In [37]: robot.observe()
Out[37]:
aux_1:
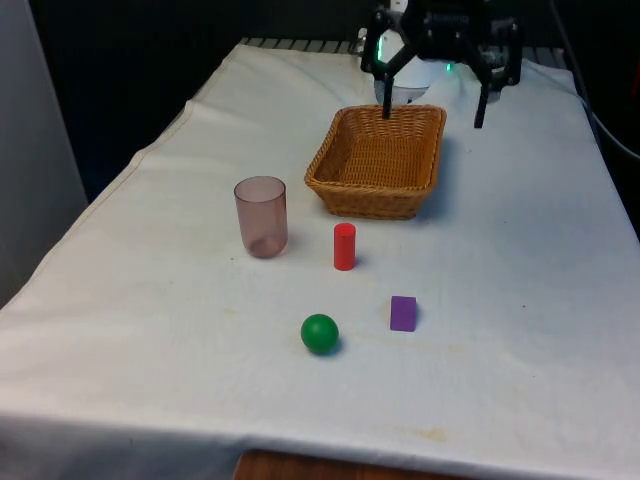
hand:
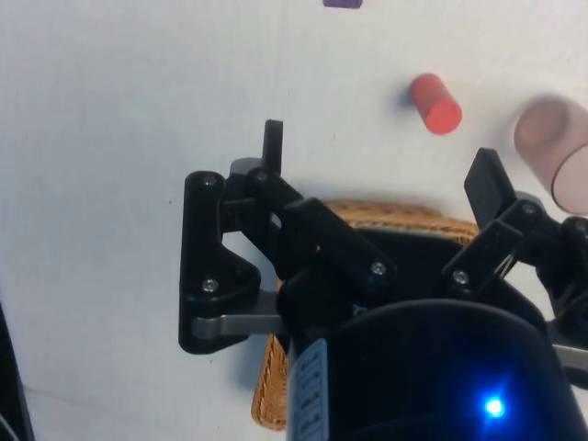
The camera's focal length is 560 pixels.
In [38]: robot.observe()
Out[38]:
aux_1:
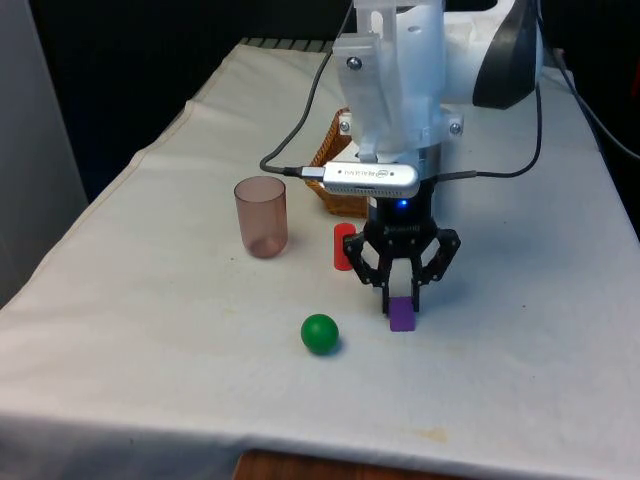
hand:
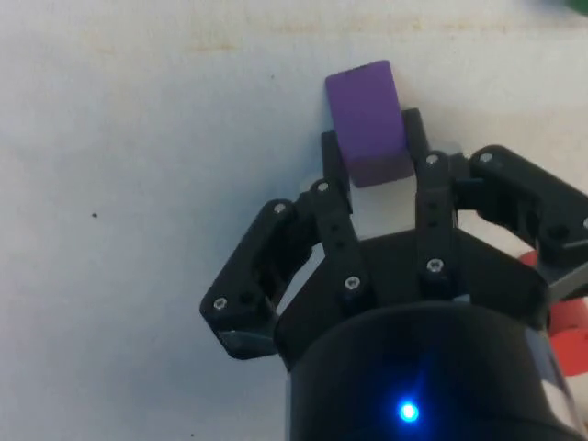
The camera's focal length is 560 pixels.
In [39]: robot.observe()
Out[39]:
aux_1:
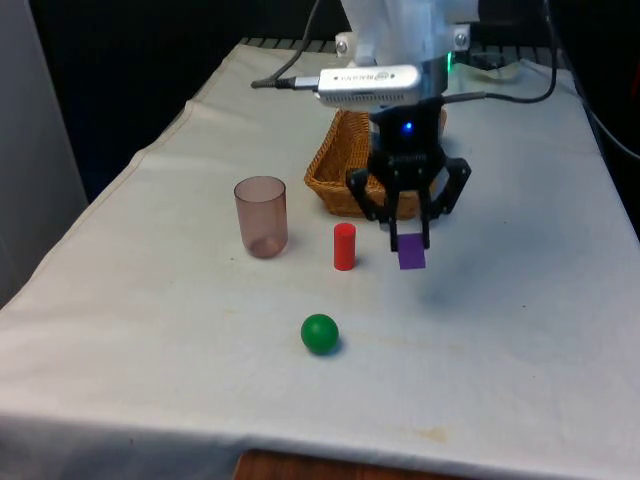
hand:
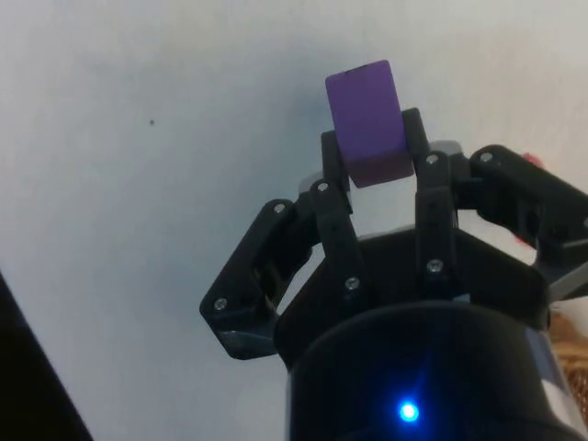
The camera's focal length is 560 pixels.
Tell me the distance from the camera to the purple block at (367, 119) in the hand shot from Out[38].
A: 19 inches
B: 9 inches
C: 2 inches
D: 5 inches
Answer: B
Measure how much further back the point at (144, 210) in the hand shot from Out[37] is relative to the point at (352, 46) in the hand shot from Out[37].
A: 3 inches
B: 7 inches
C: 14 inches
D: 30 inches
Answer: A
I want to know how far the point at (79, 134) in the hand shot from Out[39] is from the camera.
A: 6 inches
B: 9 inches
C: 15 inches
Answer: C
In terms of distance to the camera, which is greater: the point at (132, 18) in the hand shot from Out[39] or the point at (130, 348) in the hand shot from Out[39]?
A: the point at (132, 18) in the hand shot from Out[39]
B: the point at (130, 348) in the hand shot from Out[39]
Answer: B
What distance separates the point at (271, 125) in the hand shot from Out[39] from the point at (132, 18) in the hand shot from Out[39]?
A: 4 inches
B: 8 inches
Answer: A
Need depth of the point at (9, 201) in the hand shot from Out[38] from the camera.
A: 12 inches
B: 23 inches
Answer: A
